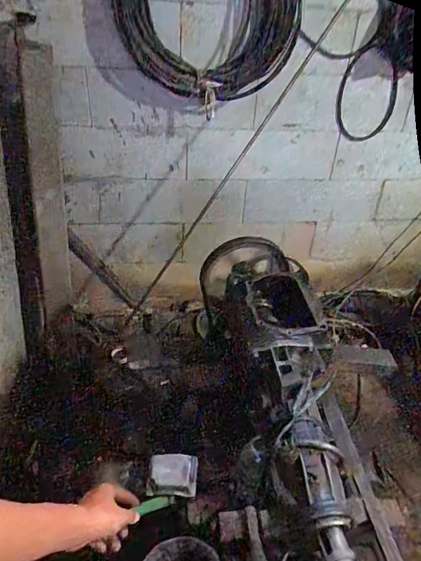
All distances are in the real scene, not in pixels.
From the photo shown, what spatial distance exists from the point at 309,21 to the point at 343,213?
77.4cm

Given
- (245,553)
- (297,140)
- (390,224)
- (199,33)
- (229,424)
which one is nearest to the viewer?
(245,553)

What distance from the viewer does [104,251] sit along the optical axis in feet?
5.796

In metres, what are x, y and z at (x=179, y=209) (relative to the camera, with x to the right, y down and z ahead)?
(-0.125, -0.282, 1.687)

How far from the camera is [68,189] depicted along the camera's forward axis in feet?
5.099

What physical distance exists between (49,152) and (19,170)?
134 mm

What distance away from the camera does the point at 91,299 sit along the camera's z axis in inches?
69.19

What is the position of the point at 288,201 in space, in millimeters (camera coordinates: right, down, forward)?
(313, -318, 1699)

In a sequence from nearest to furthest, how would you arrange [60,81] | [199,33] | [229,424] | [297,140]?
[229,424]
[199,33]
[60,81]
[297,140]

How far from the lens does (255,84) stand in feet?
4.299

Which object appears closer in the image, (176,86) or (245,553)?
(245,553)

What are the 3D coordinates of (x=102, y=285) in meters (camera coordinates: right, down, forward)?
(-0.448, 0.020, 1.760)

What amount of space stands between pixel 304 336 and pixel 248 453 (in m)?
0.232

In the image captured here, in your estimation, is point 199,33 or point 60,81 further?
point 60,81

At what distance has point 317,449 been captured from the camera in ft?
2.144

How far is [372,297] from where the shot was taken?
6.730 ft

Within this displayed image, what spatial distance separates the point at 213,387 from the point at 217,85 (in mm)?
909

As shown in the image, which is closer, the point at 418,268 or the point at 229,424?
the point at 229,424

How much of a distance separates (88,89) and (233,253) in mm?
751

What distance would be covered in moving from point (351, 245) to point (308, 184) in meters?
0.394

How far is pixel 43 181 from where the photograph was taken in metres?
1.448

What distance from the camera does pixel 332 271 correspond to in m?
1.945

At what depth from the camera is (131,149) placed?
4.772 feet
